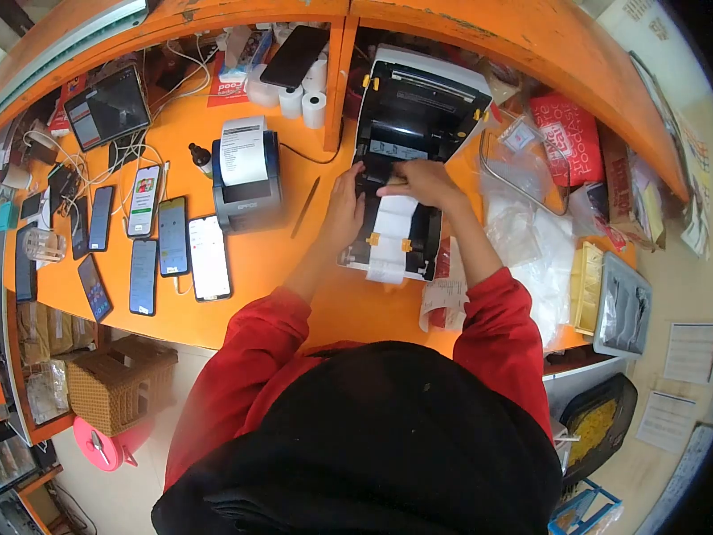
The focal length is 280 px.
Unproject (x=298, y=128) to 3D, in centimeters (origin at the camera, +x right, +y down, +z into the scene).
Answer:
(-12.0, -30.1, 53.3)

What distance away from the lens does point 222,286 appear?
1.588 feet

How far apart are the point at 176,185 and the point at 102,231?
0.227 metres

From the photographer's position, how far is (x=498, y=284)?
33.2 centimetres

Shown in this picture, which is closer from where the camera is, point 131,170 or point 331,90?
point 331,90

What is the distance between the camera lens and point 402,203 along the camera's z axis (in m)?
0.452

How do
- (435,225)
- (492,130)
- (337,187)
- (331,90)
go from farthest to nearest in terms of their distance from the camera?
(492,130), (435,225), (337,187), (331,90)

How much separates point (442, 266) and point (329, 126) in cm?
32.6

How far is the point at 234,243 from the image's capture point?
1.615 ft

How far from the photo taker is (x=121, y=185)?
0.455m

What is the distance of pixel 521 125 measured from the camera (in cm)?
54.0

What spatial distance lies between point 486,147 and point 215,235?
0.653 m

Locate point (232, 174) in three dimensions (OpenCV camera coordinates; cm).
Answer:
(-20.9, -16.1, 42.0)

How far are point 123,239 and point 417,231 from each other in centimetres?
62.7

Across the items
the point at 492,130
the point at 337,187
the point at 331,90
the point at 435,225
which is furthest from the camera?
the point at 492,130

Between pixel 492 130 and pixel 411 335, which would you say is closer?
pixel 411 335

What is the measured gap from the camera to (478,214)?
575 millimetres

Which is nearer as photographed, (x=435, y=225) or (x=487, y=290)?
(x=487, y=290)

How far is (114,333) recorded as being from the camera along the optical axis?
1.002m

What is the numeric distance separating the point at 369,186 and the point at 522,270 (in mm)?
397

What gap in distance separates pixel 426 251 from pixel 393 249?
0.059 m

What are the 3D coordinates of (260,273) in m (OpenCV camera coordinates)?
(-0.185, 0.011, 0.507)

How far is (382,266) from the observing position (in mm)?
457
